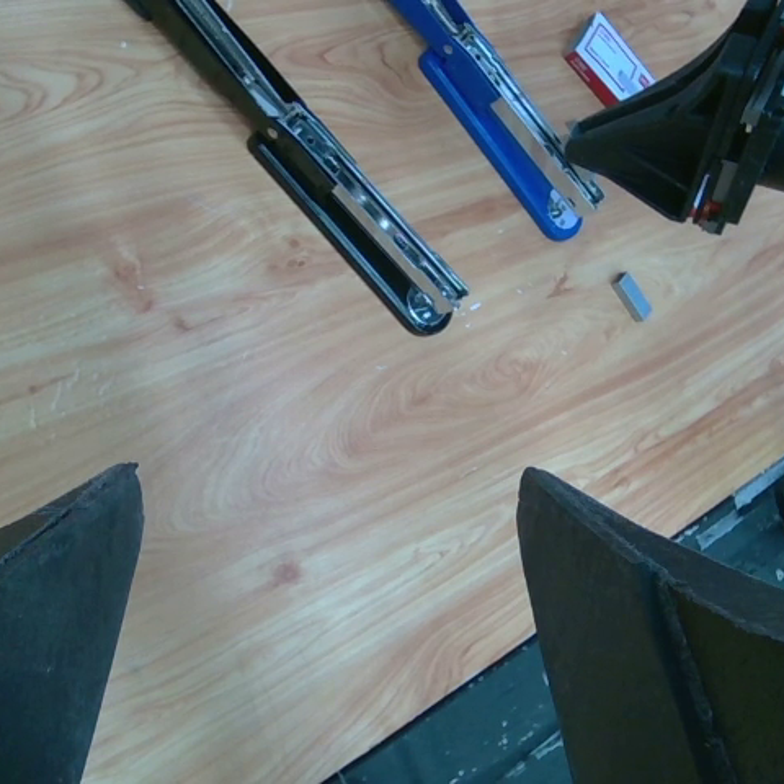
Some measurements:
Input: how far is the hand from the blue stapler at the finger tips
Give it in mm. No need to be exact. Reply in plain English.
Output: Estimated at 350mm.
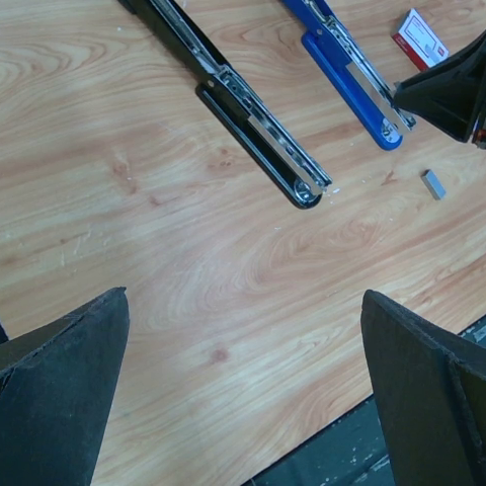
Input: how far is the hand from the blue stapler at the finger tips
Give it in mm. No need to be exact. Reply in plain English.
Output: Estimated at 351mm.
